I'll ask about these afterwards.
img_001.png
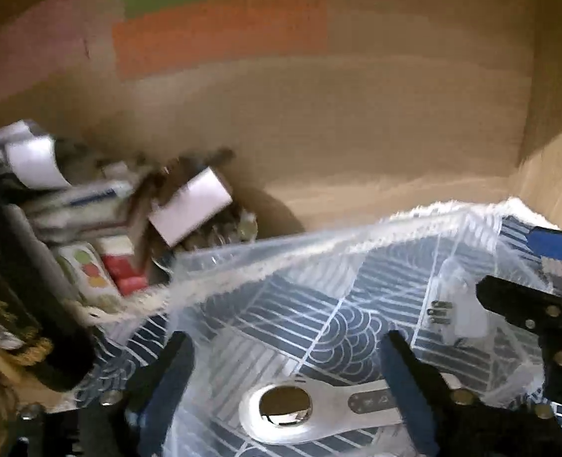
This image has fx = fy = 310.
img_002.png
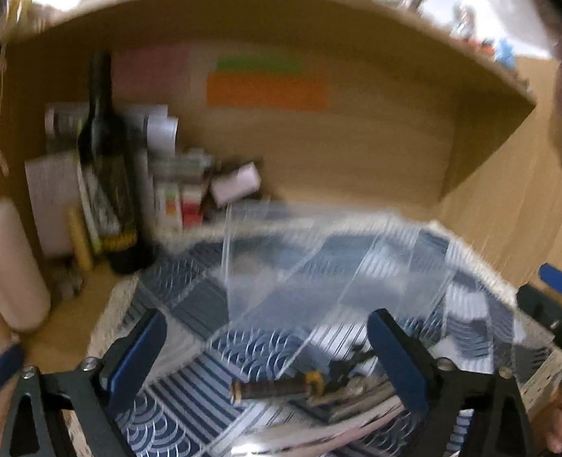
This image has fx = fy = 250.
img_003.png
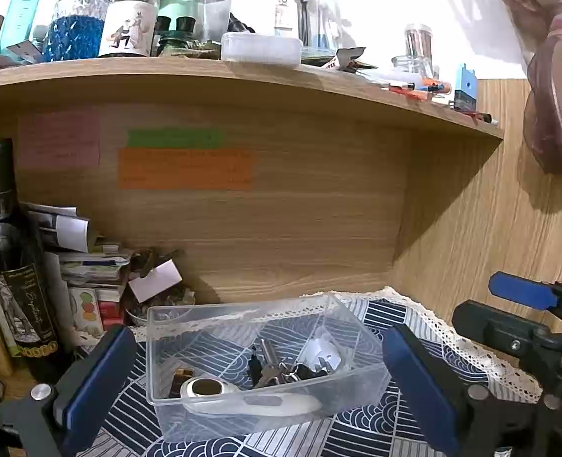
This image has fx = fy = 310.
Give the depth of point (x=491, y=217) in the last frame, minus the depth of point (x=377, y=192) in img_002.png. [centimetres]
-10.6 cm
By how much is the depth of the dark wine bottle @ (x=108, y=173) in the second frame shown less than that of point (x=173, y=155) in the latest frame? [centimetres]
19.9 cm
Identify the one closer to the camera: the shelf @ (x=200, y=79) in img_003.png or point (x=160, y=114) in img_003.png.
The shelf @ (x=200, y=79) in img_003.png
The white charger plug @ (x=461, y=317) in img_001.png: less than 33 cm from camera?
Yep
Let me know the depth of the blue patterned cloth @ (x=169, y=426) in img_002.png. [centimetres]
Roughly 13.1 cm
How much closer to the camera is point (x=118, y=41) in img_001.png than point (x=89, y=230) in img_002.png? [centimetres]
5.6 cm
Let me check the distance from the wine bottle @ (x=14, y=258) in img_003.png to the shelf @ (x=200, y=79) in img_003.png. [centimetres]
Roughly 25.2 cm
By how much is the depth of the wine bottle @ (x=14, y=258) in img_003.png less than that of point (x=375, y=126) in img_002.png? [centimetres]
20.9 cm
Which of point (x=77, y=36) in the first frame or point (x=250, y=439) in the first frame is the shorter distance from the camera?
Point (x=250, y=439) in the first frame
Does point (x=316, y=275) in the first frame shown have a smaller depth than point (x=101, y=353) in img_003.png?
Nope
